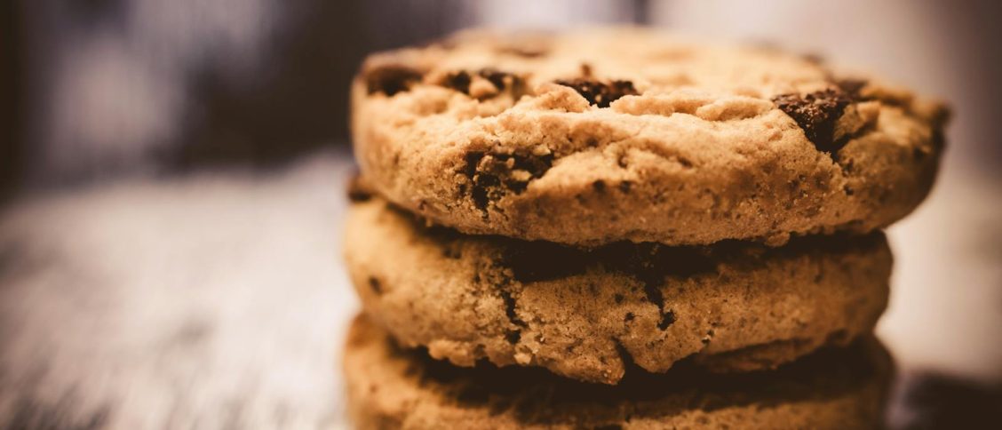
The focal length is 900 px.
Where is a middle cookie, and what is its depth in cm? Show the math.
Location: (609, 296)
Opposite edges: (357, 288), (882, 307)
Size in pixels = √((882 − 357)² + (307 − 288)²) = 525 px
Real size ≈ 5.7 cm
Depth = focal length × real size / size in pixels = 900 × 5.7 / 525 = 9.8 cm
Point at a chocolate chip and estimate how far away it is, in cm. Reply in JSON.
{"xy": [502, 173], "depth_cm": 9.0}
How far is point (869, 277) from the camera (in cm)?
10.4
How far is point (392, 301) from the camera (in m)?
0.10
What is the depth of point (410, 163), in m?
0.10
